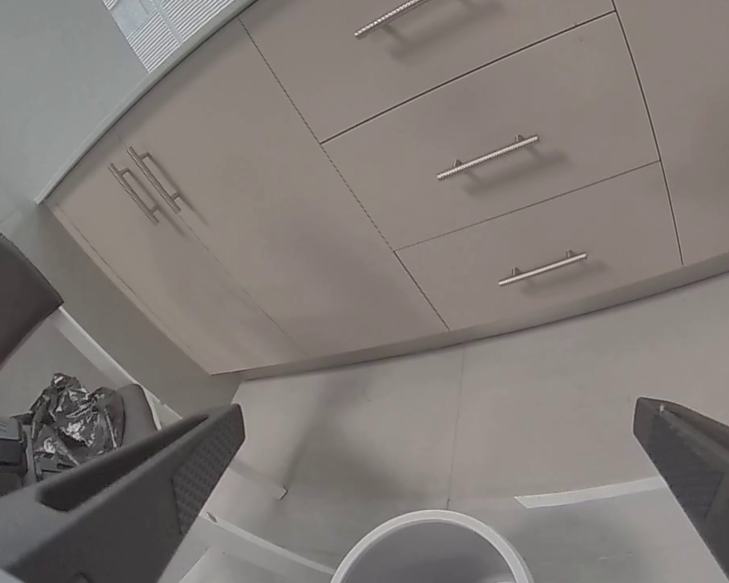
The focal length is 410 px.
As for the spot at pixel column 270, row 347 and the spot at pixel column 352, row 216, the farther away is the spot at pixel column 270, row 347.
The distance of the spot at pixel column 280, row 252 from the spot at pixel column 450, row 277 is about 323mm.
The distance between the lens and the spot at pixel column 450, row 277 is 725mm.
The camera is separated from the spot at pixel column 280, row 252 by 792mm.
